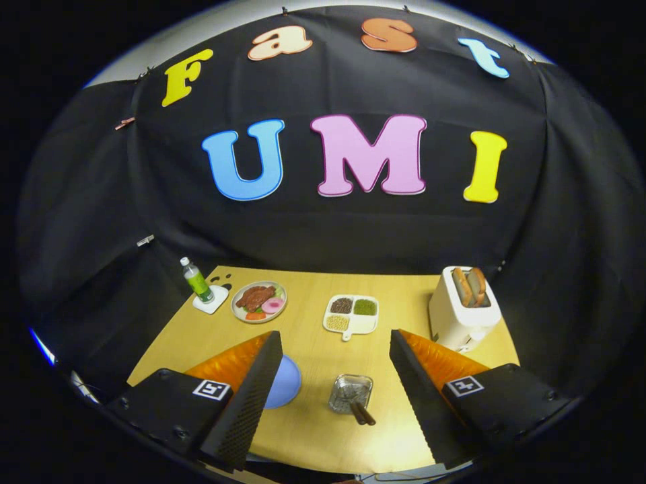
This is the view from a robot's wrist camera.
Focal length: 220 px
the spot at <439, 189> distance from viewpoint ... 66.2 cm
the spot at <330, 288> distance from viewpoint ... 77.9 cm
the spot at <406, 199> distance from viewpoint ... 70.4 cm
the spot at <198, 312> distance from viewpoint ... 69.2 cm
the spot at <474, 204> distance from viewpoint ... 66.0 cm
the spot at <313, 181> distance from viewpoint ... 72.1 cm
